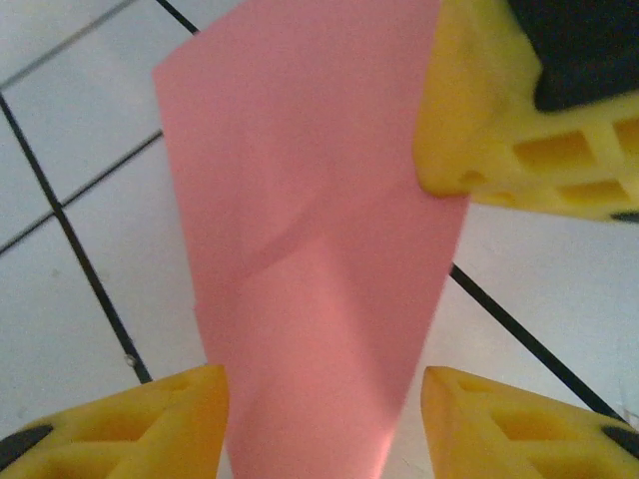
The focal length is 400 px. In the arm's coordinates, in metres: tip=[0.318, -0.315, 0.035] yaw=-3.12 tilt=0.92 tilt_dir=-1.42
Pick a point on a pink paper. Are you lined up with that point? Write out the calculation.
Pink paper: pixel (320, 246)
Where the gripper would land if lowered vertically: (335, 393)
Offset right in the image: about -0.004 m
Offset up in the image: about 0.046 m
Image right, in the arm's axes = (cos(yaw), sin(yaw)) = (cos(-3.12), sin(-3.12)) = (-1.000, -0.022)
Image up, in the arm's axes = (-sin(yaw), cos(yaw)) = (0.022, -1.000)
Move = offset right * image right + offset up * image up = -0.004 * (-1.000, -0.022) + 0.046 * (0.022, -1.000) = (0.005, -0.046) m
Target = tip + move = (0.318, -0.315) + (0.005, -0.046) = (0.323, -0.361) m
Length of the move = sqrt(0.005^2 + (-0.046)^2) = 0.046 m
Lined up (within 0.02 m)? 0.046 >= 0.02, so no
